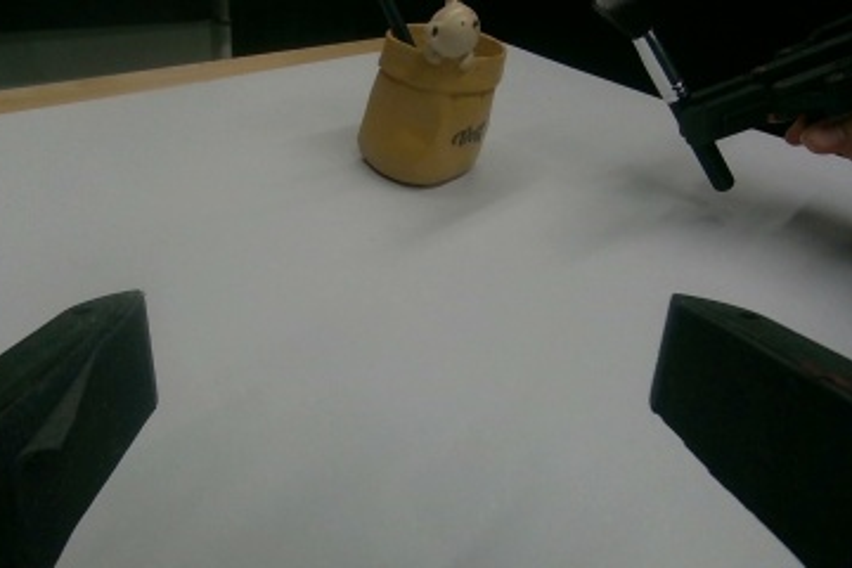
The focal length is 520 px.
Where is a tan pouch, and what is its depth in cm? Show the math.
Location: (424, 126)
Edge pixels: (373, 88), (487, 120)
Apparent size = sqrt((487 - 373)^2 + (120 - 88)^2) = 118 px
Physical size: about 7.2 cm
Distance = focal length * physical size / apparent size = 520 * 7.2 / 118 = 31.7 cm
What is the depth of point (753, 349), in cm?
7.1
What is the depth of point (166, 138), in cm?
33.8
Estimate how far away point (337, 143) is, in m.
0.36
